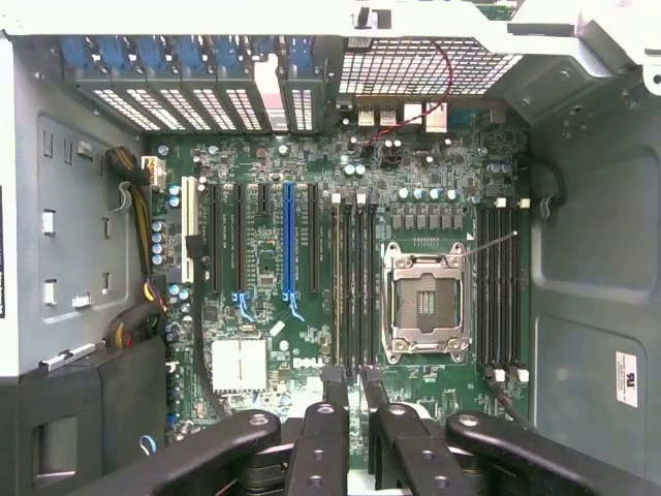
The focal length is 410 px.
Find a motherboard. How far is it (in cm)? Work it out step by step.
Pixel: (347, 258)
Edge pixels: (168, 285), (528, 261)
Apparent size = √((528 − 168)² + (285 − 261)²) = 361 px
True size ≈ 30.7 cm
Depth = focal length × true size / apparent size = 410 × 30.7 / 361 = 34.9 cm
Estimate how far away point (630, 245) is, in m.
0.244
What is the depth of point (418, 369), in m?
0.346
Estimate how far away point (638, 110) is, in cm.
23.0
